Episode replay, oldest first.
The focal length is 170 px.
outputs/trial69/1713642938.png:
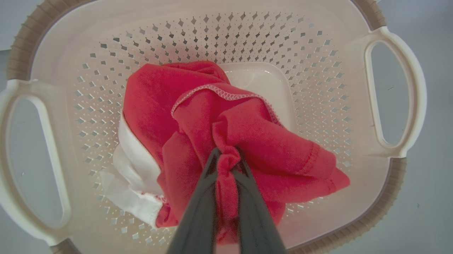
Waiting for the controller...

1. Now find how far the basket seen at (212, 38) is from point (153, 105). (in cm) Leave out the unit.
10.2
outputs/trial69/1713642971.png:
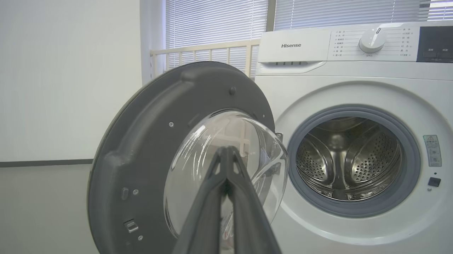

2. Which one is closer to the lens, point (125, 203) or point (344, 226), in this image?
point (125, 203)
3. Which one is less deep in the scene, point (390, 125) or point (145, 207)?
point (145, 207)
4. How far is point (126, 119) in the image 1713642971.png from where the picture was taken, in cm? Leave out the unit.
20.8
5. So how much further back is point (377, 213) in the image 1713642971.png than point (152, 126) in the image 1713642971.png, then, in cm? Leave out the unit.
23.8
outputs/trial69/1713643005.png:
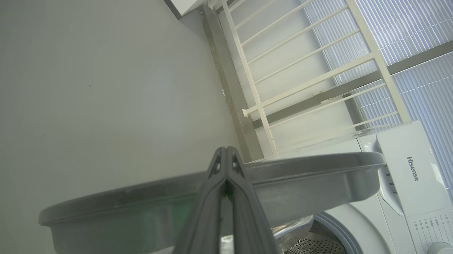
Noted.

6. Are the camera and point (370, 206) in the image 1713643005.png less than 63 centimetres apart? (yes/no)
Yes
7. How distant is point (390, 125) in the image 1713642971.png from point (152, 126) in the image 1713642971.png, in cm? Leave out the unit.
53.1
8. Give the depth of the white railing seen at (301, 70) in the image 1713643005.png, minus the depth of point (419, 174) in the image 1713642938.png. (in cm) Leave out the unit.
79.0
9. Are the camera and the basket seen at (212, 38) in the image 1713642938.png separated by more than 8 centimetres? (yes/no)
Yes
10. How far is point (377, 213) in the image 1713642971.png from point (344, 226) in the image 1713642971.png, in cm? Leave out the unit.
9.7
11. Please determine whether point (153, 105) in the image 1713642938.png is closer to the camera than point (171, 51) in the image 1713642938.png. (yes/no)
Yes
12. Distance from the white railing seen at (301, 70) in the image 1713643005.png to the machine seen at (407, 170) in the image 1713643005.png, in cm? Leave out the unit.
87.2
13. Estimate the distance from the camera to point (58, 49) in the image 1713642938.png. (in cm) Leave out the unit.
13.4
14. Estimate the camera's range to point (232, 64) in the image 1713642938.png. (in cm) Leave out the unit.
22.0
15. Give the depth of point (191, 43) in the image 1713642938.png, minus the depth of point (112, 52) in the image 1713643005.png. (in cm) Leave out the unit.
-50.1
